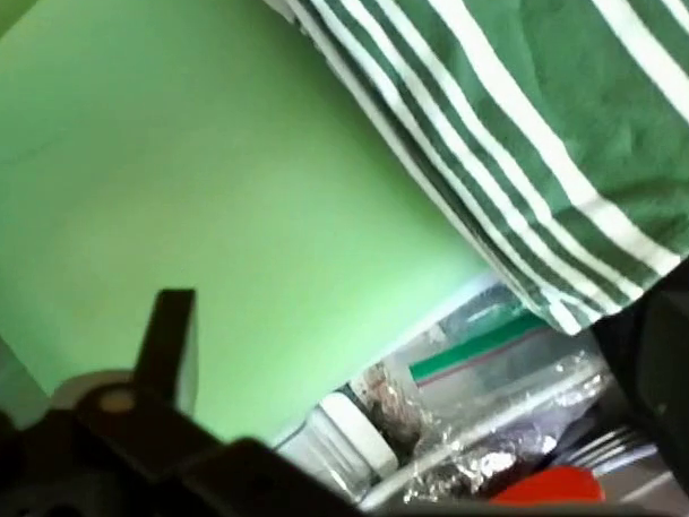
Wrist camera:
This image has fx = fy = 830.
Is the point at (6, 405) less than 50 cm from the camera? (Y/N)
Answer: Y.
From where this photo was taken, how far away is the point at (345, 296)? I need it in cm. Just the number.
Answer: 47
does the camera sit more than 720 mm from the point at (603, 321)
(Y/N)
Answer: N.
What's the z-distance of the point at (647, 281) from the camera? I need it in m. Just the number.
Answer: 0.38
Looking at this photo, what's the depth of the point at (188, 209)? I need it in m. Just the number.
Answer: 0.46
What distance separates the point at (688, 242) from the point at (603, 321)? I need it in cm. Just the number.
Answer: 8
